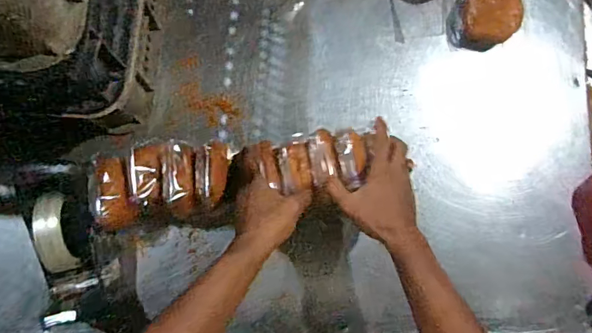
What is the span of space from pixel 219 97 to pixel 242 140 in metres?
0.076

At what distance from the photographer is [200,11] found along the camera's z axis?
670 millimetres

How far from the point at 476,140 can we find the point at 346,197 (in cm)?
26.7

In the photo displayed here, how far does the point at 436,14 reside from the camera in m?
0.689

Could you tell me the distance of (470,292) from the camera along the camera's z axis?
0.648m

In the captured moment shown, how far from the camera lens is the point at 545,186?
0.675 m

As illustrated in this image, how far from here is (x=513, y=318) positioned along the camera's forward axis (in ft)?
2.105

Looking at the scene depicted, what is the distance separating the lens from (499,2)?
2.206 ft

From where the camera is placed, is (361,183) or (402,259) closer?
(402,259)

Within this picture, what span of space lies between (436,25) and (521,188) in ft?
0.960

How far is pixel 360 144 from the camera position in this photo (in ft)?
1.888

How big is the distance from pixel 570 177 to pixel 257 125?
19.92 inches

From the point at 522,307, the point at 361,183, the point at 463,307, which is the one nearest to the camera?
the point at 463,307

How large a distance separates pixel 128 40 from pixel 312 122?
0.941 feet

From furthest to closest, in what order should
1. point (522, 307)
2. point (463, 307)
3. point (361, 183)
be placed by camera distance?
point (522, 307)
point (361, 183)
point (463, 307)

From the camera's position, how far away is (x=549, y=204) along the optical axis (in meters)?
0.670

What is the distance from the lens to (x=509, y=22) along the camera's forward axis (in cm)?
67.9

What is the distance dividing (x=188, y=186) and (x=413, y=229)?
0.948 ft

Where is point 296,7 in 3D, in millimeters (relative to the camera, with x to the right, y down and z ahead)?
(1, -257, 691)

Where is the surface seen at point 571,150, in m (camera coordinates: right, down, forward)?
(0.448, -0.027, 0.691)

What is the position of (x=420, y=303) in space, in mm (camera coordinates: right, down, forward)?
(141, 154, 492)

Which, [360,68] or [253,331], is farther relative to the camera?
[360,68]
